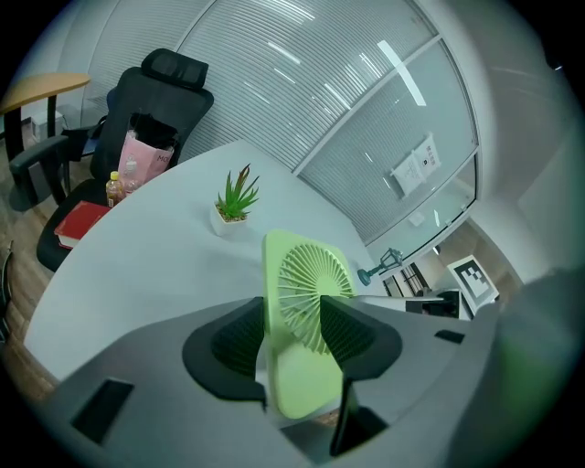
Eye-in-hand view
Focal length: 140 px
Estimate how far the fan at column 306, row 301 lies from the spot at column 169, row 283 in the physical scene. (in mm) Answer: 167 mm
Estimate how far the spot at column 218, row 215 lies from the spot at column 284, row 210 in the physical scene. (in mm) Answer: 270 mm
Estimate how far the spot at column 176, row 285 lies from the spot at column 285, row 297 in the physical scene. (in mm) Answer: 148 mm
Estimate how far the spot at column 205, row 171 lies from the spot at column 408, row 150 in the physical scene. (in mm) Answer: 1264 mm
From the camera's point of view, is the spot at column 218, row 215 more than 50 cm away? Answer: no
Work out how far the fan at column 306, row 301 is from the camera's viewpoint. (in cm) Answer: 10.4 cm
